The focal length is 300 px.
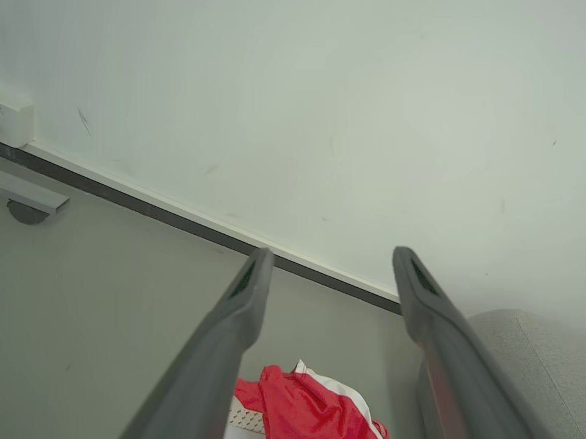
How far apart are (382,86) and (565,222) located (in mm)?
569

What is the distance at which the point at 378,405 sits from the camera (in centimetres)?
62.5

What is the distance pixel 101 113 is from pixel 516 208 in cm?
93.6

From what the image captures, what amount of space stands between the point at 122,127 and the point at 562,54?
85.9 centimetres

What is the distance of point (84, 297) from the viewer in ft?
1.865

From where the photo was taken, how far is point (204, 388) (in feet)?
0.203

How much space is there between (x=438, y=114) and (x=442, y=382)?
24.10 inches

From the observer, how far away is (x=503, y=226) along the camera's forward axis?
678 mm

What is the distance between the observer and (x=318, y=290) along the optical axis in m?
0.821

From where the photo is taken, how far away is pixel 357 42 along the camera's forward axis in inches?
20.52

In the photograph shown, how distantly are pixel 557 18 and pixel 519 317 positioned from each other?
21.09 inches

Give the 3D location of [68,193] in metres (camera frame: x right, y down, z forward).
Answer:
(-0.509, -0.059, 0.726)

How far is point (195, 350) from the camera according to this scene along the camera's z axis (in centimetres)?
7.0

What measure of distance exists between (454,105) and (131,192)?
72.5 cm

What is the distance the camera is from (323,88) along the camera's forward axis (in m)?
0.568

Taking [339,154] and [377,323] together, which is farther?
[377,323]

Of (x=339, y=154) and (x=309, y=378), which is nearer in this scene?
(x=309, y=378)

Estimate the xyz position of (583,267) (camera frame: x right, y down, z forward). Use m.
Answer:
(0.799, 0.132, 0.715)

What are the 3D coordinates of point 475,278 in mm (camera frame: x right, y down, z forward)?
(513, 167, 781)

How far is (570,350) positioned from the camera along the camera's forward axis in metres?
0.450

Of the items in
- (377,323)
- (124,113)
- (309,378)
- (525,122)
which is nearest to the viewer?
(309,378)

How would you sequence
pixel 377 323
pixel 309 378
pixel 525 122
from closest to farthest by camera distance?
pixel 309 378 < pixel 525 122 < pixel 377 323
